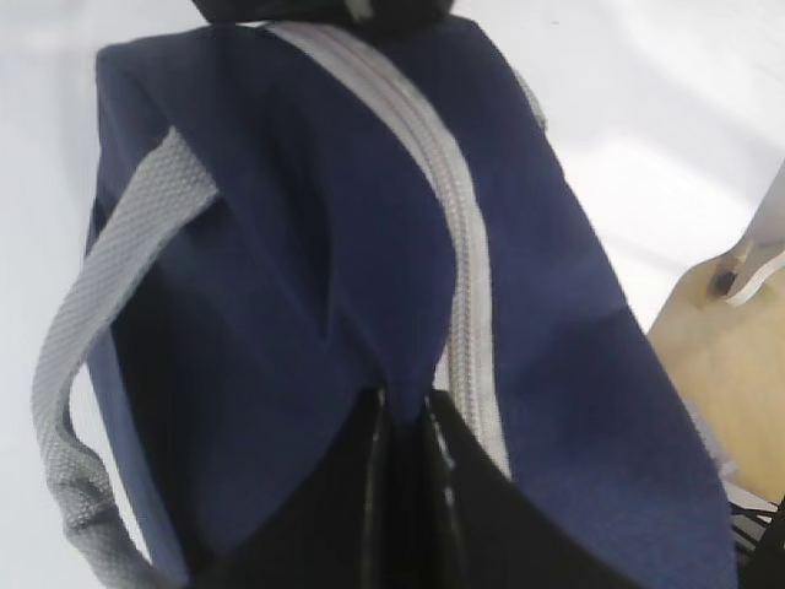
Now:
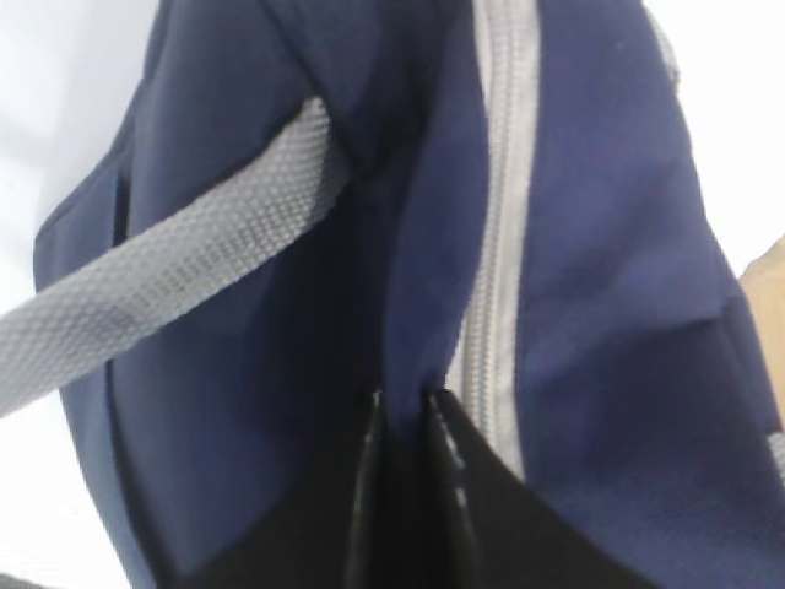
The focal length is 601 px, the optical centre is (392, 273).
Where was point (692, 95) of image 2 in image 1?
[595, 150]
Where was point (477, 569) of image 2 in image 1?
on the gripper
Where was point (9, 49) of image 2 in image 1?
[37, 158]
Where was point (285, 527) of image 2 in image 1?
on the gripper
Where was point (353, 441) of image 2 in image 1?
on the gripper
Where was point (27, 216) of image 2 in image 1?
[52, 285]
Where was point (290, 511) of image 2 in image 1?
on the gripper
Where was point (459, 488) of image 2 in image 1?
on the gripper
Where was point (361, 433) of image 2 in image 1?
on the gripper
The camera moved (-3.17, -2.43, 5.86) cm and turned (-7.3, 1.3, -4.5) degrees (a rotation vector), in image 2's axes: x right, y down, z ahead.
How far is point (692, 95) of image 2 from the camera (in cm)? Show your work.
Match in image 1: (595, 150)
Lens distortion: small
With the camera's turn undone = (595, 150) rotated by (7.3, -1.3, 4.5) degrees = (599, 85)
Shift in x = 599 - 692 = -93 px
Pixels from centre = 599 - 392 = 207 px
Depth = (focal length * move right - pixels from centre * move ahead) / shift = (601 * (-3.17) - 207 * 5.86) / (-93) = (-1905.17 - 1213.02) / (-93) = -3118.19 / (-93) = 33.5 cm
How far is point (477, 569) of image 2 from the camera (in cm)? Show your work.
Match in image 1: it moves with the camera, so can't triangulate
Depth by eye ~ 6.3 cm
